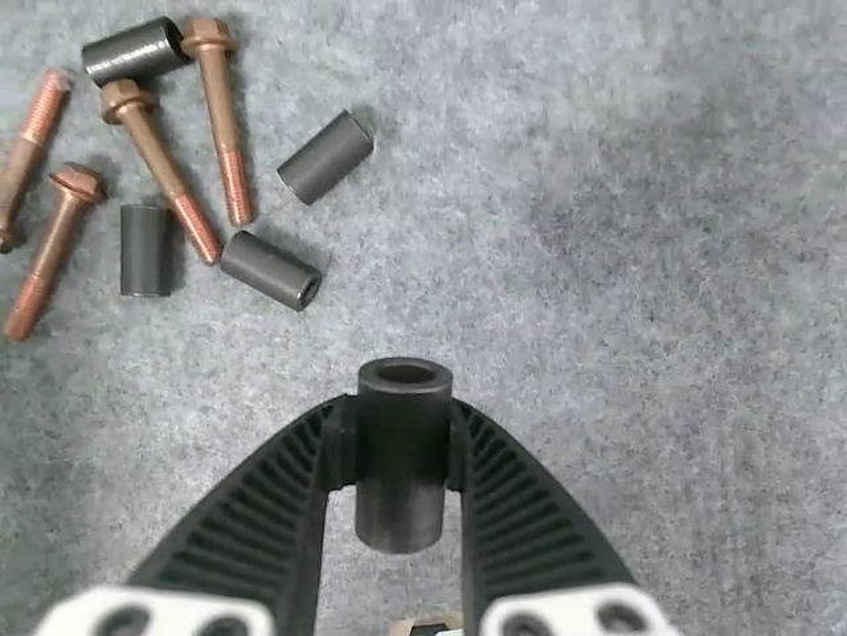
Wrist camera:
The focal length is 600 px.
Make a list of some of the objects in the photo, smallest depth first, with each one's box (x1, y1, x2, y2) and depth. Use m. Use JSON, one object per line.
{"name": "copper bolt", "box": [181, 17, 254, 225], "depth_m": 0.217}
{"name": "copper bolt", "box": [101, 80, 221, 265], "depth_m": 0.221}
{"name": "copper bolt", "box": [4, 163, 105, 342], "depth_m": 0.228}
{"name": "copper bolt", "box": [0, 69, 70, 253], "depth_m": 0.232}

